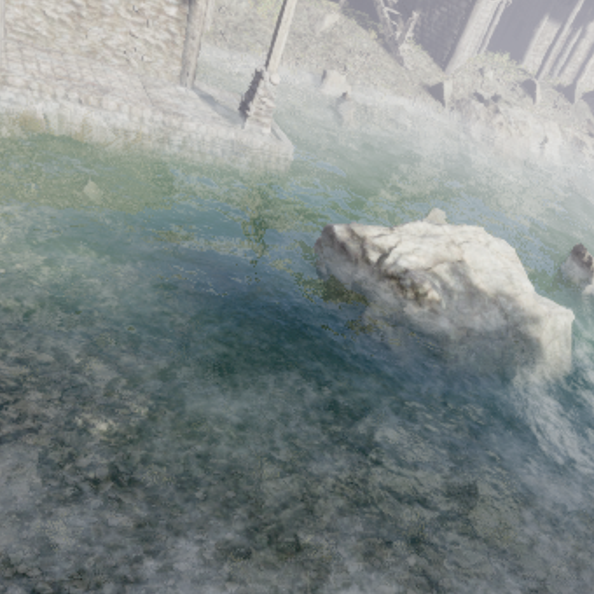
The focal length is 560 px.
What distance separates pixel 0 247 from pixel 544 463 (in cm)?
1109

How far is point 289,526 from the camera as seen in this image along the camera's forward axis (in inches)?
288

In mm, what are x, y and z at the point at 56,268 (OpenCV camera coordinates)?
(-4434, -424, 10886)

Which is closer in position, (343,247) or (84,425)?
(84,425)

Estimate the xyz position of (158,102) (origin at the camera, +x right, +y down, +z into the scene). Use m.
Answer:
(-3.65, -4.98, 16.30)

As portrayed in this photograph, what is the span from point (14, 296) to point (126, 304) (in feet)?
5.92

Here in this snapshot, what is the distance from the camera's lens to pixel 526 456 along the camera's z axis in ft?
34.1

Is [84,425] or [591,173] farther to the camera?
[591,173]

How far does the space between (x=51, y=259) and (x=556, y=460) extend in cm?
1058

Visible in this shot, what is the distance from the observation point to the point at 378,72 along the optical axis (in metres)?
26.2

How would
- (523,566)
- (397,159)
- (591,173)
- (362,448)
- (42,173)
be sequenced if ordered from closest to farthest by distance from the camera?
(523,566), (362,448), (42,173), (397,159), (591,173)

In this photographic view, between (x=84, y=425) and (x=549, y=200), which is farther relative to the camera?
(x=549, y=200)

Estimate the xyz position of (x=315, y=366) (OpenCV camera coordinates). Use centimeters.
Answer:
(37, 140, 1078)

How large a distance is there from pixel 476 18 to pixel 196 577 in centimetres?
2787

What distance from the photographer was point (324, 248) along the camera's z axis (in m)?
13.0

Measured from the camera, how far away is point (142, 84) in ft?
55.5

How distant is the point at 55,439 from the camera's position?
757cm

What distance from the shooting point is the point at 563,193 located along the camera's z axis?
25.6 meters

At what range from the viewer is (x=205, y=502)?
7.31 metres

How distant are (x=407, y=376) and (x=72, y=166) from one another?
362 inches

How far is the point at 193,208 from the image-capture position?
14.3 m

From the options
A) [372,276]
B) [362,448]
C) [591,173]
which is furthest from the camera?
[591,173]

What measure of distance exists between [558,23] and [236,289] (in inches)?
1227
